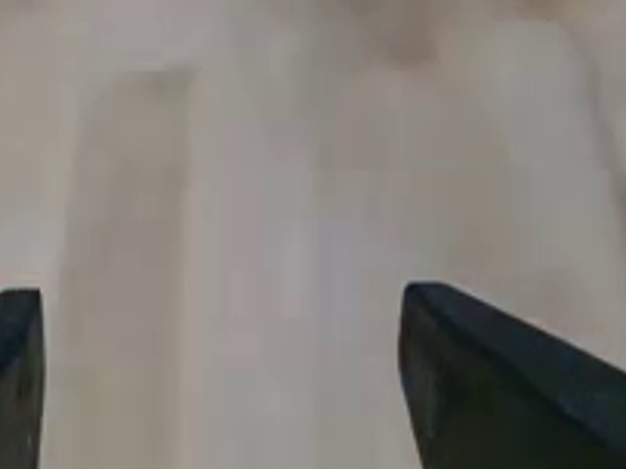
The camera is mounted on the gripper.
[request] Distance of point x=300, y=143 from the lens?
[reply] 364 mm
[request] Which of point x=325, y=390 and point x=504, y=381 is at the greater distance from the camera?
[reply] Point x=325, y=390
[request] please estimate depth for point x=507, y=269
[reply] 319 mm
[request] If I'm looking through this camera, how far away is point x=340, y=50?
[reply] 384 mm
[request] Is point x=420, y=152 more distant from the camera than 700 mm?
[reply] No
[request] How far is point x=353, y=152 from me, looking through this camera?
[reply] 356 mm
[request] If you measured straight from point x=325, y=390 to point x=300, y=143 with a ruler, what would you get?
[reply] 96 mm
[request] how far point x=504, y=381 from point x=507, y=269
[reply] 236 mm
